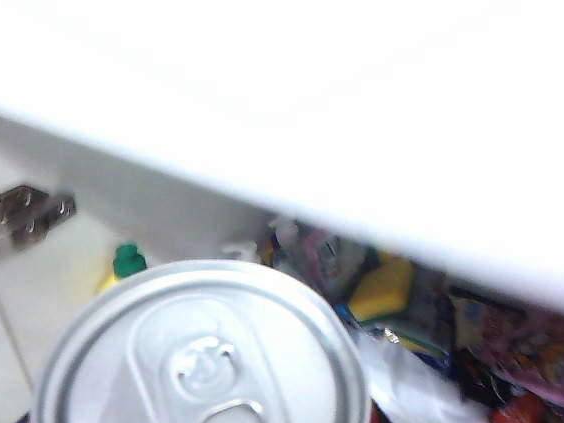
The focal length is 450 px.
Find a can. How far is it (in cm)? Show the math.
Pixel: (201, 361)
Opposite edges: (48, 362), (359, 362)
Size in pixels = 359 - 48 = 311 px
Real size ~ 5.8 cm
Depth = focal length * real size / size in pixels = 450 * 5.8 / 311 = 8.4 cm
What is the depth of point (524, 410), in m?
0.406
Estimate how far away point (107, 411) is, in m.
0.081
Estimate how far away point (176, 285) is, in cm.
9.2
